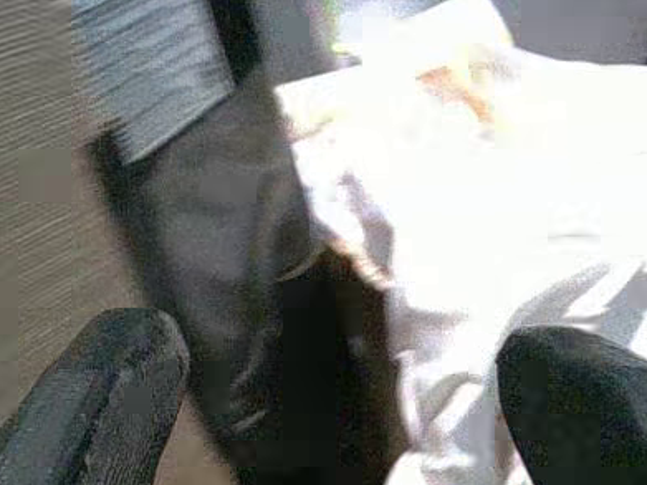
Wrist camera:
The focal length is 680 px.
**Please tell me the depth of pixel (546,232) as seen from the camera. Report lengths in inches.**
11.0 inches

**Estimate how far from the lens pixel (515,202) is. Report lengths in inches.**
11.5 inches

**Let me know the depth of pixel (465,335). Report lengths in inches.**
10.7 inches

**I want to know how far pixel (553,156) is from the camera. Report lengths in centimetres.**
31.9 centimetres

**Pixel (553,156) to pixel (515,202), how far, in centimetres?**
4.3 centimetres

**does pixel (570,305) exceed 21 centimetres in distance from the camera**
yes

